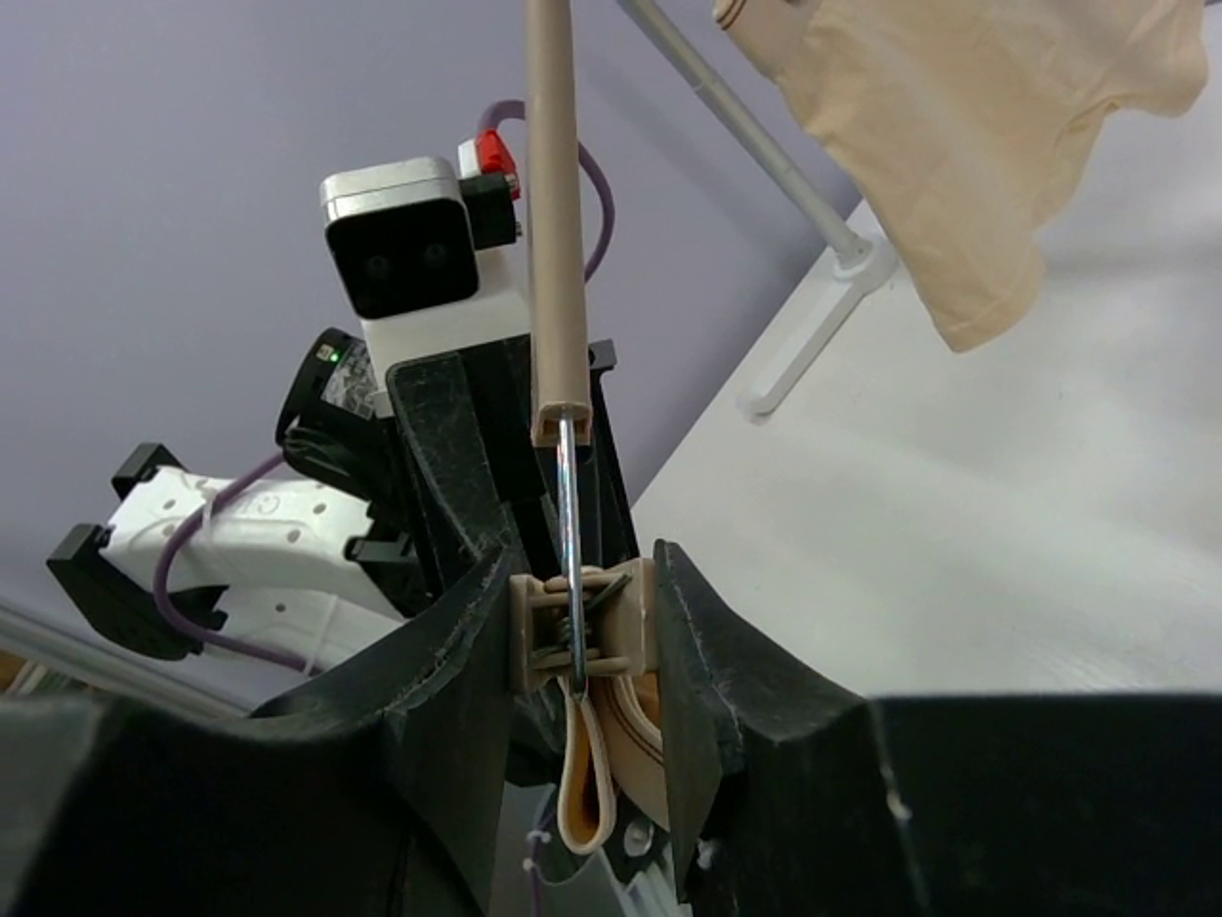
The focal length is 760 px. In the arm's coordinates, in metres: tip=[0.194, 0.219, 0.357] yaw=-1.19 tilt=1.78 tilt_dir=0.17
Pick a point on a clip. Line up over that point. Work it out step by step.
Clip: pixel (632, 621)
Going straight down, the gripper lands: below the image
Offset right in the image ≈ 0.007 m
Offset up in the image ≈ -0.019 m, after correcting for the viewing angle (in raw pixels, the point is above the landing spot)
Image right, in the arm's axes = (cos(yaw), sin(yaw)) = (cos(-1.19), sin(-1.19)) = (0.372, -0.928)
Image up, in the arm's axes = (-sin(yaw), cos(yaw)) = (0.928, 0.372)
Move = offset right * image right + offset up * image up = 0.007 * (0.372, -0.928) + (-0.019) * (0.928, 0.372) = (-0.015, -0.014) m
Target = tip + move = (0.194, 0.219) + (-0.015, -0.014) = (0.179, 0.205) m
Distance to move = sqrt((-0.015)^2 + (-0.014)^2) = 0.021 m
Lined up already (within 0.02 m)? 0.021 >= 0.02, so no
